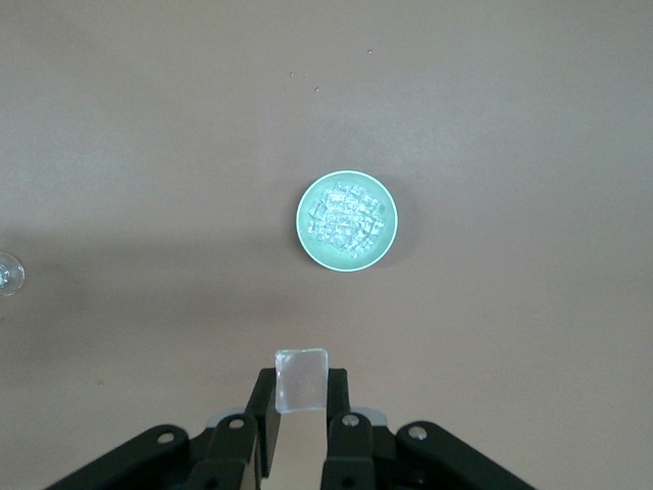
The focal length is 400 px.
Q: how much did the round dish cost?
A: can't tell from the photo
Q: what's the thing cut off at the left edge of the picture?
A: It's a small, round, clear container, only partly in view.
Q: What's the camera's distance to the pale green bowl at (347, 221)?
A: 55.7 cm.
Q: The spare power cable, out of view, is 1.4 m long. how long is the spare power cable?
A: 1.4 m
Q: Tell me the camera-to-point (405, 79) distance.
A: 54.9 cm.
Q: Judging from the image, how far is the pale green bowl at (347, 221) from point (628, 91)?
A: 43.2 cm.
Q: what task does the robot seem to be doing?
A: probably moving or scooping small clear pieces
